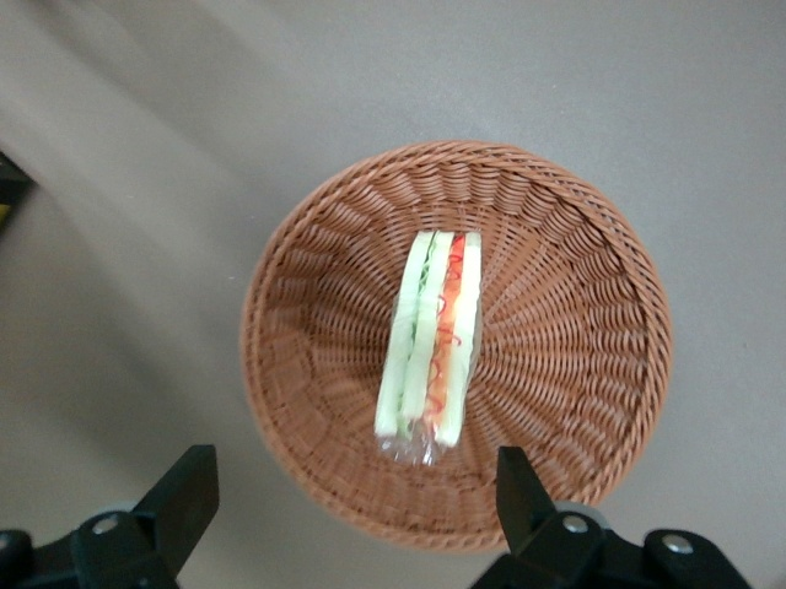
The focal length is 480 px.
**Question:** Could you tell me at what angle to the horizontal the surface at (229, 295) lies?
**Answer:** 0 degrees.

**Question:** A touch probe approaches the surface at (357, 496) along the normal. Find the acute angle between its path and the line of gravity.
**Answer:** 54 degrees.

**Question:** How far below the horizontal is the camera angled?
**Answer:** 79 degrees.

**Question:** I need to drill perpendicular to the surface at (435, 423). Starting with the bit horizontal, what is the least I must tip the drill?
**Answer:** 62 degrees.

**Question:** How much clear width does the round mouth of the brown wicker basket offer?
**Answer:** 10.7 in.

